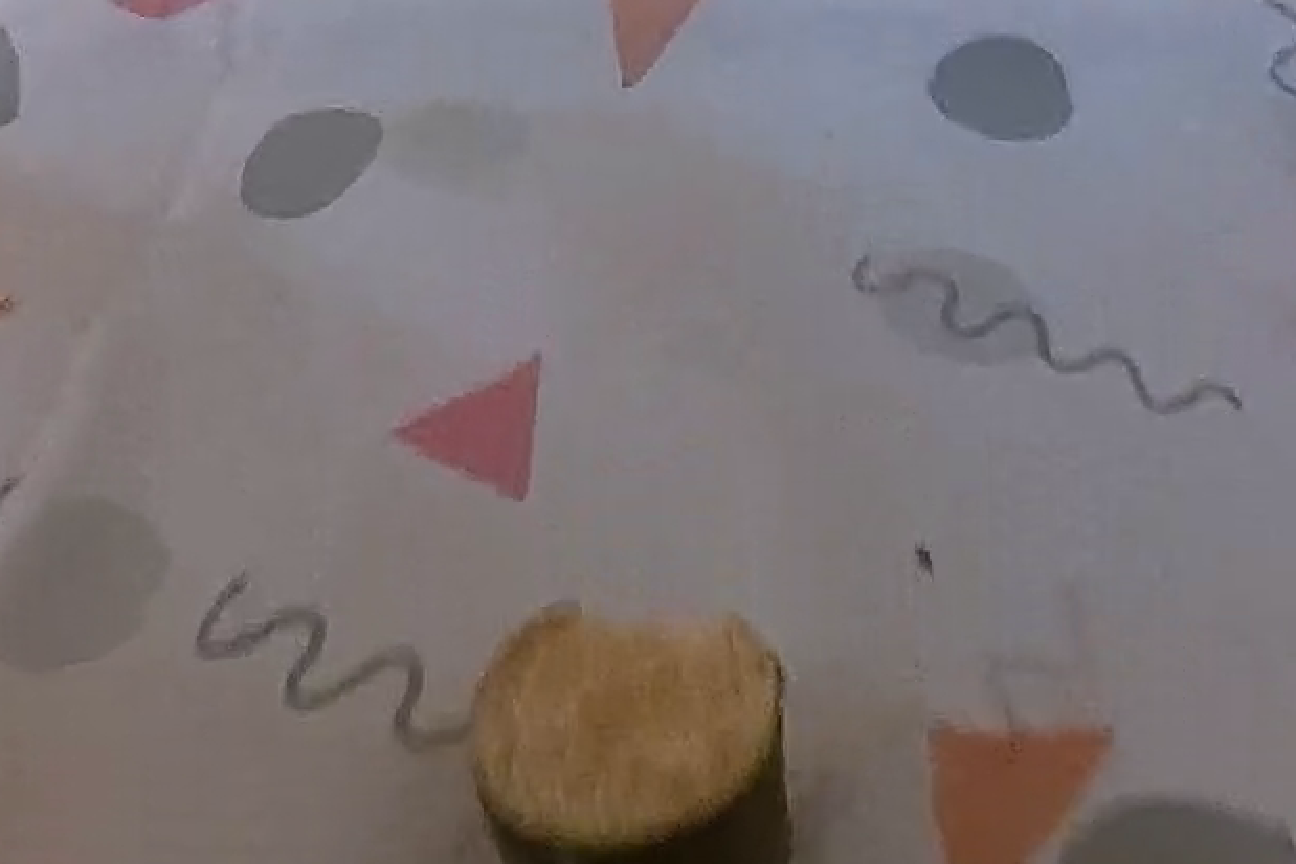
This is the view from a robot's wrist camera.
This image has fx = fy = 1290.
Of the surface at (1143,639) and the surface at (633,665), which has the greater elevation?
The surface at (633,665) is higher.
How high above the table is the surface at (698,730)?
Its height is 0.9 inches.
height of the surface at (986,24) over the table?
Its height is 0.7 inches.
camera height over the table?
It's 5.1 inches up.
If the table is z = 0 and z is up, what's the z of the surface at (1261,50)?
Its height is 0.8 inches.
